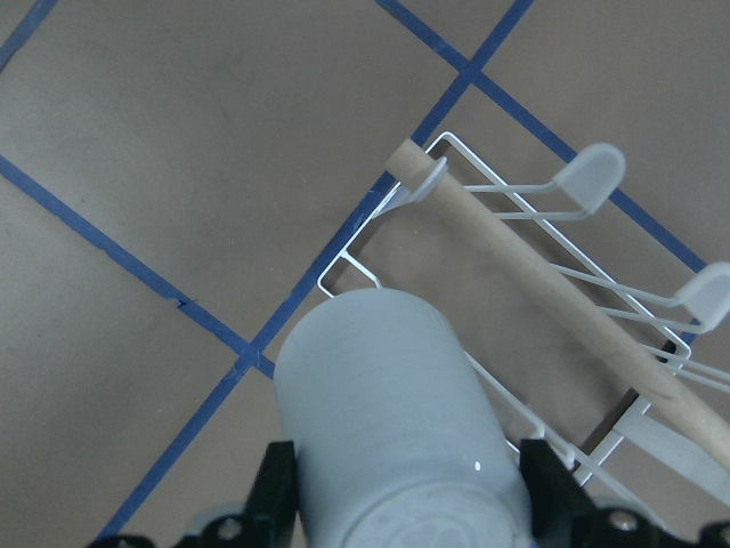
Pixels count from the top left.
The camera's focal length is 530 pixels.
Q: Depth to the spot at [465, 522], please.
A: roughly 12.9 centimeters
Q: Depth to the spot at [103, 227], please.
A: roughly 34.3 centimeters
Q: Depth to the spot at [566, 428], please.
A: roughly 37.1 centimeters
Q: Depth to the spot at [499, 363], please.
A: roughly 36.5 centimeters
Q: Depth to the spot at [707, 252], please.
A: roughly 37.2 centimeters
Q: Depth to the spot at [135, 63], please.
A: roughly 34.0 centimeters
